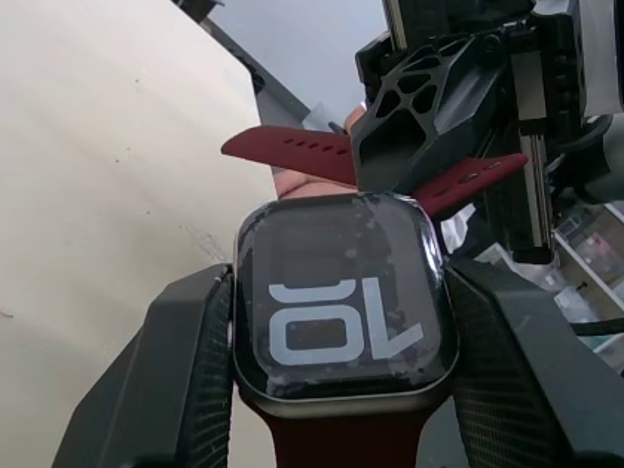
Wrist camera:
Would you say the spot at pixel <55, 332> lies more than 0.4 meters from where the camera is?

no

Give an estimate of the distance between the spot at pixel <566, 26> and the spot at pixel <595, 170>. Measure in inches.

7.2 inches

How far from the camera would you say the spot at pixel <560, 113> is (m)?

0.159 meters

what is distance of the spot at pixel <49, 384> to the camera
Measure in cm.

15.9 centimeters

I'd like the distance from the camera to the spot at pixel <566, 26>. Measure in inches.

5.9 inches

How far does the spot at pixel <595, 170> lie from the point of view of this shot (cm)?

31.1 centimeters

